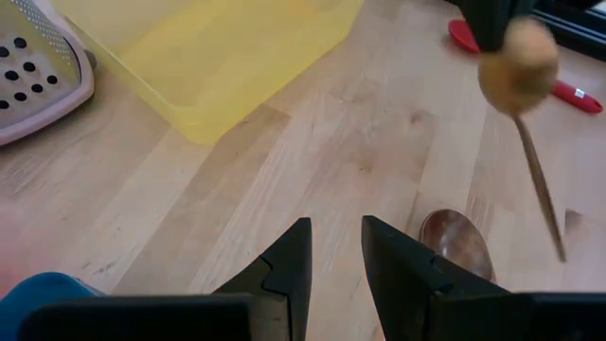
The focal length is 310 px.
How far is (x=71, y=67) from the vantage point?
258 mm

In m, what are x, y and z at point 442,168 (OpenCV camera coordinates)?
(0.136, -0.006, 0.304)

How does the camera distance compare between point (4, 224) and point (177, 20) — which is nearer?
point (4, 224)

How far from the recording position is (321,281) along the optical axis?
0.241m

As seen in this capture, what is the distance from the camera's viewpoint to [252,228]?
254 mm

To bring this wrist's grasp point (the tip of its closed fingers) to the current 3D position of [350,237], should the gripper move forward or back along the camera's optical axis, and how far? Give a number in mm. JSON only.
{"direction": "forward", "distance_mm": 151}

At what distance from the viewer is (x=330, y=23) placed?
1.026 feet

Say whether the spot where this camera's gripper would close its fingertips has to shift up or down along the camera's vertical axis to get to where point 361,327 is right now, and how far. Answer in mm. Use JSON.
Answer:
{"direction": "down", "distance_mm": 96}

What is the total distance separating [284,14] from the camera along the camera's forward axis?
376mm

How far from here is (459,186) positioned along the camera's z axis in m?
0.296

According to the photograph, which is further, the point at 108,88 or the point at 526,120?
the point at 526,120

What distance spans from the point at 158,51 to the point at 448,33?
1.174 feet

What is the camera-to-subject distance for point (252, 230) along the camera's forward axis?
25.3cm

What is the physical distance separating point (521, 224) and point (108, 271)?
355 mm

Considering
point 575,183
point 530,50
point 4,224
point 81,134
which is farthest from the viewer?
point 575,183

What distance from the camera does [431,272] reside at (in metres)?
0.066

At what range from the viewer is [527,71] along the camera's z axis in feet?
0.559

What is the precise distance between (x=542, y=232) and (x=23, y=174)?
1.509ft

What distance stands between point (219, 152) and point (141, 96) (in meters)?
0.091

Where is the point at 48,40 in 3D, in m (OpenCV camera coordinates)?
(-0.201, -0.104, 0.237)

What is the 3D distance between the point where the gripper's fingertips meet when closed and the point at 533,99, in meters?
0.152

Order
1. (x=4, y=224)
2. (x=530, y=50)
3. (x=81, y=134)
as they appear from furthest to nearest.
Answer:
(x=81, y=134), (x=4, y=224), (x=530, y=50)

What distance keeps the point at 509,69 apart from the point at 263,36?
0.265 meters

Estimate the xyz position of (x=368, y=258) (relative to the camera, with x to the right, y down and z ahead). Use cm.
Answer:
(2.0, 2.6, 9.6)

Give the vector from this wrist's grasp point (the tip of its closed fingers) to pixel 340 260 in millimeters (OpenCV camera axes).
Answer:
(18, 51, 141)

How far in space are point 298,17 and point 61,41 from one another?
24.6 centimetres

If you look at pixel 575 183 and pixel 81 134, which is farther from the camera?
pixel 575 183
